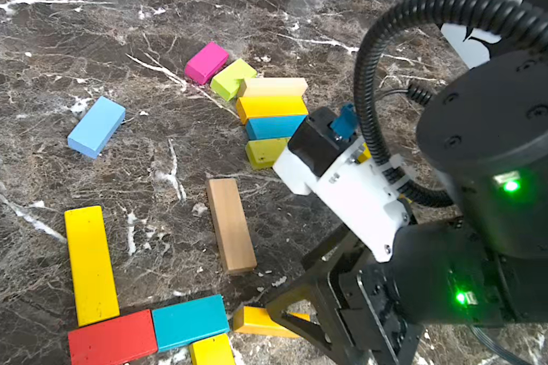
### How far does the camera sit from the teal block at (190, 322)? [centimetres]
29.0

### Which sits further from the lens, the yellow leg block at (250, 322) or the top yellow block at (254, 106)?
top yellow block

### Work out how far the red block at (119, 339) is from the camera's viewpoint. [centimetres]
26.7

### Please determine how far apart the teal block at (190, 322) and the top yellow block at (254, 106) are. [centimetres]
24.9

